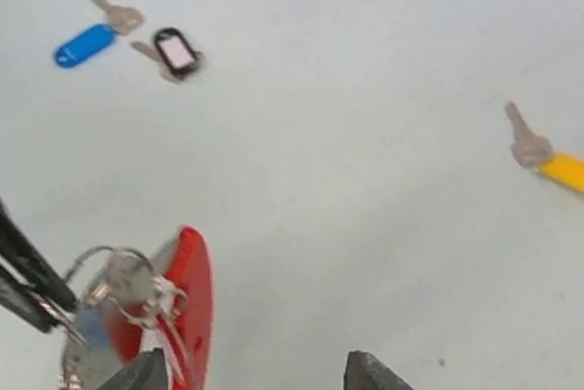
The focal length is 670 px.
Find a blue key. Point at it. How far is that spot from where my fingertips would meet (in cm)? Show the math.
Where the fingertips would meet: pixel (254, 365), depth ≈ 14.9 cm
Blue key: pixel (93, 40), depth ≈ 47.9 cm
Ahead = object depth - fingertip depth = 47.9 - 14.9 = 33.0 cm
Right of the fingertips ≈ -11.8 cm
Down from the fingertips ≈ -19.5 cm
Straight-line distance = sqrt(ahead^2 + right^2 + down^2) = sqrt(33.0^2 + (-11.8)^2 + (-19.5)^2) = 40.1 cm
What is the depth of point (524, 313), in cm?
39.5
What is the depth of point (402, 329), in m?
0.392
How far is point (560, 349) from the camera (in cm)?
38.6
